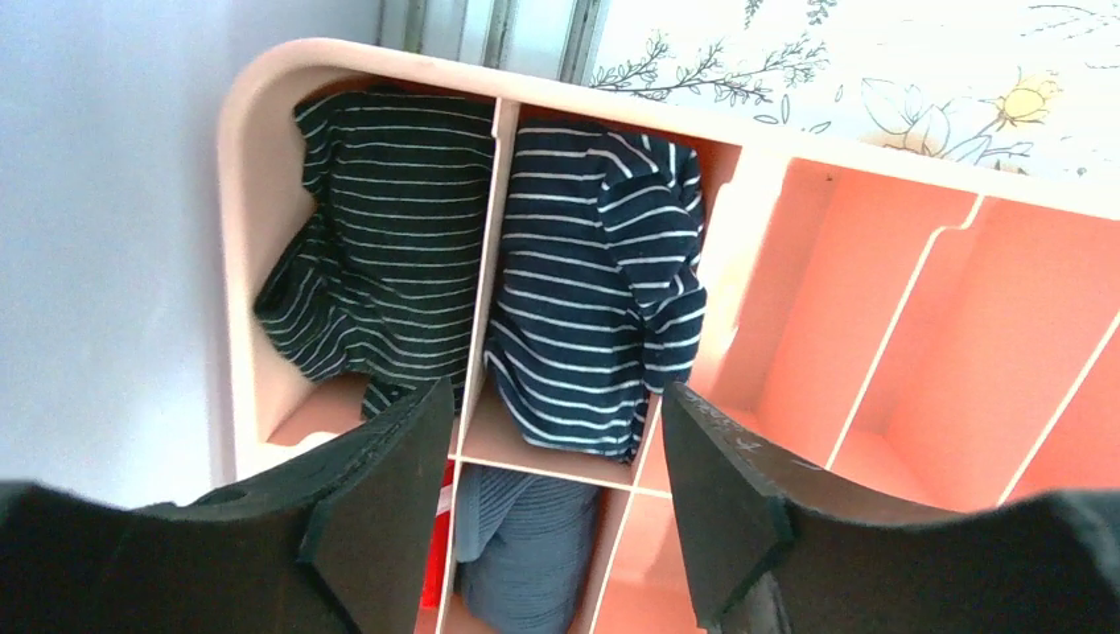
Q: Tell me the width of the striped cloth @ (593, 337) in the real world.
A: Around 0.061 m
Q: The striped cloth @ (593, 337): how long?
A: Around 0.102 m
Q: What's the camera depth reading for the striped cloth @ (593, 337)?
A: Around 0.173 m
